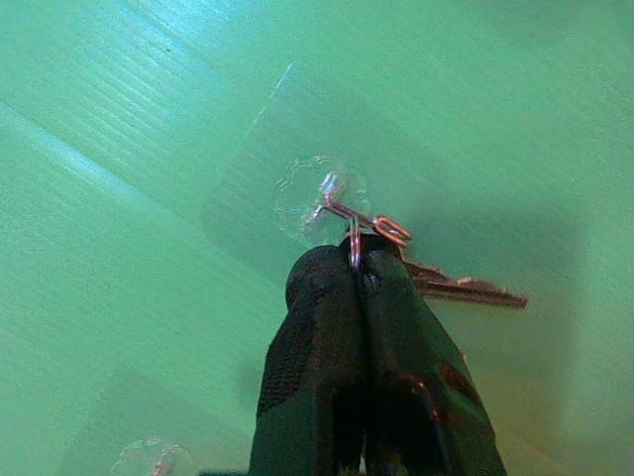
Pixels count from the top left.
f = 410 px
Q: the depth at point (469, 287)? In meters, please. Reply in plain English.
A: Point (469, 287) appears at a camera distance of 0.113 m.
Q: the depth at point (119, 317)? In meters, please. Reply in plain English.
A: Point (119, 317) appears at a camera distance of 0.127 m.
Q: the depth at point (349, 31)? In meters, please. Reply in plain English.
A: Point (349, 31) appears at a camera distance of 0.108 m.
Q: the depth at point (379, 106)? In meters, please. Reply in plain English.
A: Point (379, 106) appears at a camera distance of 0.109 m.
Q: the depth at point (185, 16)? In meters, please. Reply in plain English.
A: Point (185, 16) appears at a camera distance of 0.111 m.
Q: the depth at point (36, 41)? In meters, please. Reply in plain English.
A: Point (36, 41) appears at a camera distance of 0.113 m.
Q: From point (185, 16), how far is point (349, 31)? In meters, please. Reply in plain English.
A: Taking depth into account, point (185, 16) and point (349, 31) are 0.045 m apart.
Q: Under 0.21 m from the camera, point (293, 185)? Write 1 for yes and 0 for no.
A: 1
